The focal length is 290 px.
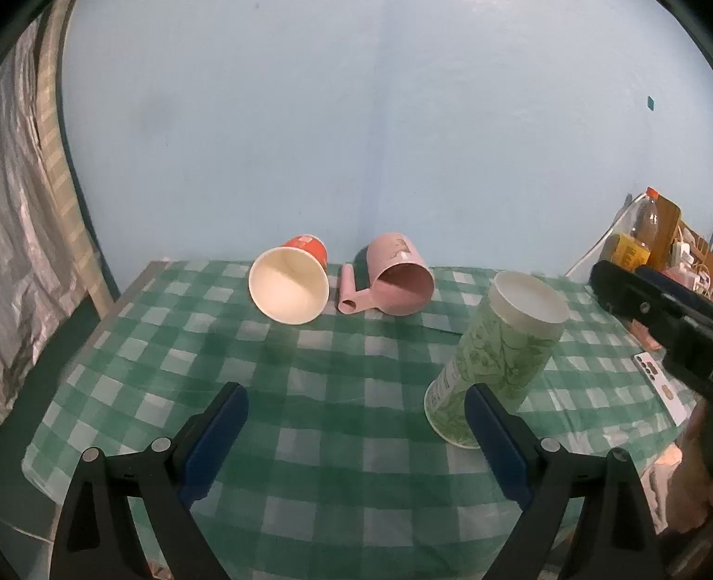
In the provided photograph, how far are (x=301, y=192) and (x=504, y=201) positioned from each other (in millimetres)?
313

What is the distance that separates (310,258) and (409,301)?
0.140 m

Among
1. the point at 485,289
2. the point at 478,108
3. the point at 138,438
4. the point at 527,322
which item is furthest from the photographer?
the point at 485,289

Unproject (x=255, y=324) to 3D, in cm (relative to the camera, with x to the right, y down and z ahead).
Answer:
(-11.4, 3.8, 30.8)

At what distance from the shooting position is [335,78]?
29.2cm

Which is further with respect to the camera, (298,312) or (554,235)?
(554,235)

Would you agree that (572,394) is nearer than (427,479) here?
No

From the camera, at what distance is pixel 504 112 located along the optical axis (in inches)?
12.50

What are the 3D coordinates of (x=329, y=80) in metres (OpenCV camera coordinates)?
(-0.034, -0.268, 0.294)

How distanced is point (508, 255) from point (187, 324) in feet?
1.664

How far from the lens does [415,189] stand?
0.387 metres

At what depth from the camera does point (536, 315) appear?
5.74 inches

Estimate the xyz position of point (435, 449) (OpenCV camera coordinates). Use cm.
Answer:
(6.5, 13.0, 20.4)

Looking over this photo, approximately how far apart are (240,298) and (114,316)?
18.9 cm

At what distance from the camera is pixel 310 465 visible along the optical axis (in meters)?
0.184

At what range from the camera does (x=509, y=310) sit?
0.505 feet

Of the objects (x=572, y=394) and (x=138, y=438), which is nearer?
(x=138, y=438)

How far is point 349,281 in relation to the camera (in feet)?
1.208

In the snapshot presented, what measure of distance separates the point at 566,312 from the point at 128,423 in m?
0.363

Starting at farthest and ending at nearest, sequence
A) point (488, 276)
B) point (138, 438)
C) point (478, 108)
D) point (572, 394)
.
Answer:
point (488, 276)
point (478, 108)
point (572, 394)
point (138, 438)

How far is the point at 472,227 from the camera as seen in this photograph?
424 millimetres

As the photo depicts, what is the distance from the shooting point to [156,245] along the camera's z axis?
1.306 feet

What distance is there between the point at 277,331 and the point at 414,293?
17.3 cm
